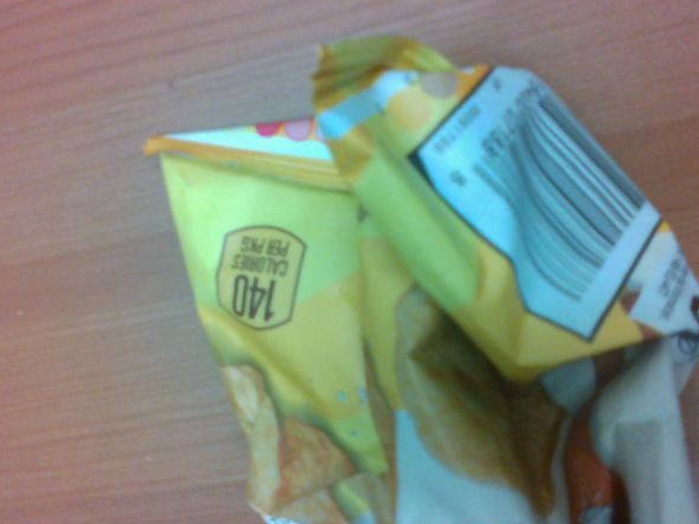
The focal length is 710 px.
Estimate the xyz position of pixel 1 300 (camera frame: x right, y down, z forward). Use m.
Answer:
(-0.073, 0.008, 0.152)

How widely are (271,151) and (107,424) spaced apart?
74mm

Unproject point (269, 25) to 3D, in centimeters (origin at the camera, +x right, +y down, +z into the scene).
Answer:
(-1.4, -4.2, 12.6)

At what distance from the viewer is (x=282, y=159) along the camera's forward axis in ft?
0.40

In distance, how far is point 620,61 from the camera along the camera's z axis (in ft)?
0.39

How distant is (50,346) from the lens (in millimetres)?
153

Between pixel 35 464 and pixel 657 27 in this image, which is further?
pixel 35 464

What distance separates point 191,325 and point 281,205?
0.04m

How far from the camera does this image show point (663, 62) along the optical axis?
0.12 metres

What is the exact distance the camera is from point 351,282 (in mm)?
118

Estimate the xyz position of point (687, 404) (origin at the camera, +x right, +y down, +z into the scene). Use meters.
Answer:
(0.061, 0.026, 0.130)

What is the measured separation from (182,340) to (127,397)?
1.8 centimetres

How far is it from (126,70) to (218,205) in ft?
0.11

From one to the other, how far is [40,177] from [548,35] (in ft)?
0.33

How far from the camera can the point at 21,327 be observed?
15.3 cm

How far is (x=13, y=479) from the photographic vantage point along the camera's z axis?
0.534 ft

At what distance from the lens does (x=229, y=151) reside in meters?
0.12

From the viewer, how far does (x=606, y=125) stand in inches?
4.74

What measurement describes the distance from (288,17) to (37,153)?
0.06 meters
